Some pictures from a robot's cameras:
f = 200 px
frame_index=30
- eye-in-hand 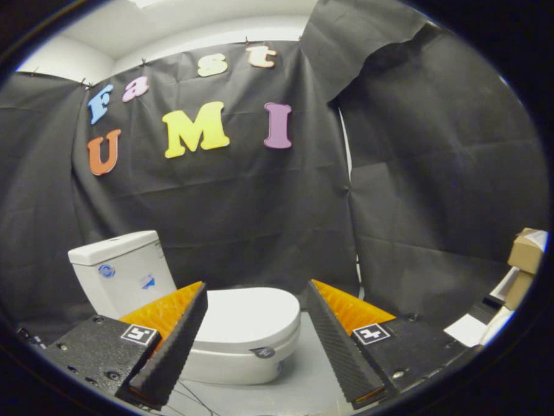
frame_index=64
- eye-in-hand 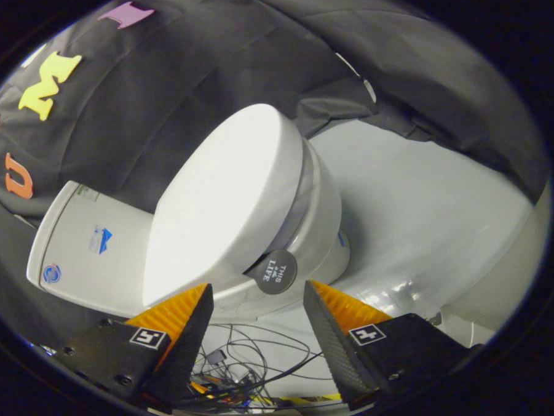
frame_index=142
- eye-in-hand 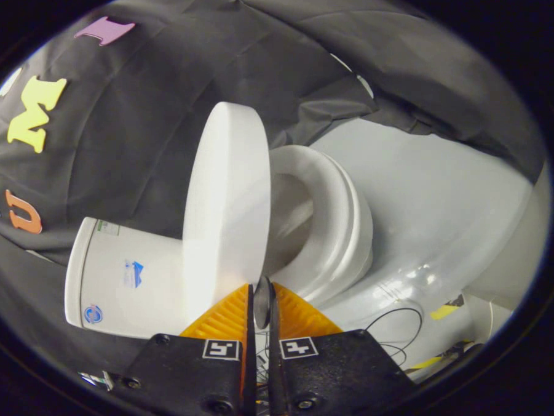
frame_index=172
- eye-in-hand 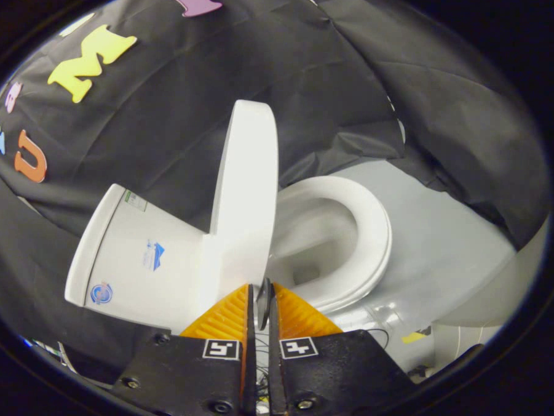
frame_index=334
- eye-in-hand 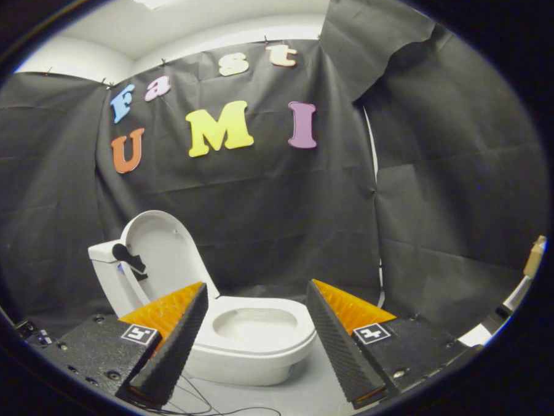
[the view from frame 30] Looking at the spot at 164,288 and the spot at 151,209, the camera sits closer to the spot at 164,288.
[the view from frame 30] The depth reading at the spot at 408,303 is 54.5 cm.
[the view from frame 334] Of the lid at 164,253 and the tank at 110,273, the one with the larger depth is the lid.
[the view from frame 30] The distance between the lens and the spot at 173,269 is 116.4 cm.
